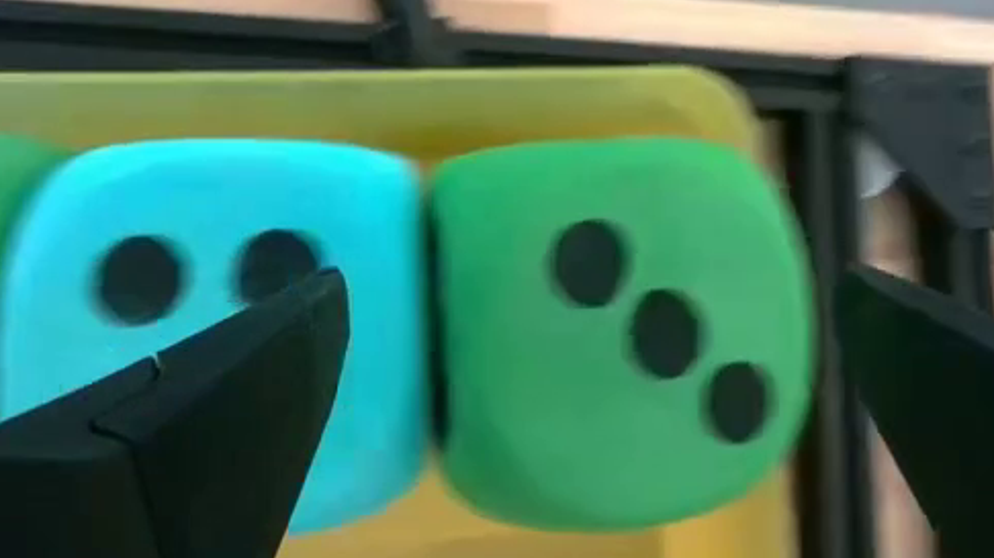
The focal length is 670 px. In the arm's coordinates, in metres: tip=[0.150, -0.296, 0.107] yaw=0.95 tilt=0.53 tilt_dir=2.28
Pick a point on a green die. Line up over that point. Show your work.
Green die: at (624, 309)
Spot straight below the gripper: (581, 306)
Error right in the picture ≈ 0.009 m
Error up in the picture ≈ -0.001 m
Picture right, in the arm's axes = (cos(yaw), sin(yaw)) = (cos(0.95), sin(0.95)) = (0.582, 0.813)
Picture up, in the arm's axes = (-sin(yaw), cos(yaw)) = (-0.813, 0.582)
Move = error right · picture right + error up · picture up = 0.009 · (0.582, 0.813) + (-0.001) · (-0.813, 0.582) = (0.006, 0.007) m
New position = tip + move = (0.150, -0.296) + (0.006, 0.007) = (0.156, -0.289) m
Length of the move = √(0.006² + 0.007²) = 0.009 m
Already lined up (within 0.02 m)? 0.009 < 0.02, so yes
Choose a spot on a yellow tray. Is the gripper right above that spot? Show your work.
Yellow tray: at (430, 115)
Spot straight below the gripper: (581, 306)
Error right in the picture ≈ -0.032 m
Error up in the picture ≈ 0.046 m
Picture right, in the arm's axes = (cos(yaw), sin(yaw)) = (cos(0.95), sin(0.95)) = (0.582, 0.813)
Picture up, in the arm's axes = (-sin(yaw), cos(yaw)) = (-0.813, 0.582)
Move = error right · picture right + error up · picture up = -0.032 · (0.582, 0.813) + 0.046 · (-0.813, 0.582) = (-0.056, 0.001) m
New position = tip + move = (0.150, -0.296) + (-0.056, 0.001) = (0.094, -0.295) m
Length of the move = √((-0.056)² + 0.001²) = 0.056 m
Lined up (within 0.02 m)? 0.056 ≥ 0.02, so no
